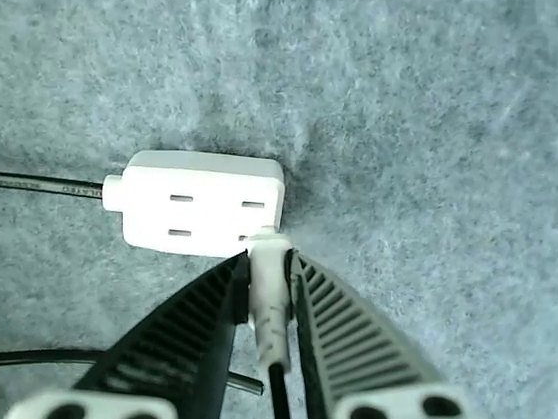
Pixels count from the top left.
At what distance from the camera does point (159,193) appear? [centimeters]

The camera is 14.2 cm from point (159,193).

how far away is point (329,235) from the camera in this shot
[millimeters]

Depth: 165 mm.

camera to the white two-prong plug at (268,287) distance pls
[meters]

0.127 m, roughly.

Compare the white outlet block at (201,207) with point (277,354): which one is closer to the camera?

Point (277,354) is nearer the lens.

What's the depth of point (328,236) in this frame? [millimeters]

I'd estimate 165 mm.

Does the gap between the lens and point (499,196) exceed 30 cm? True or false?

False

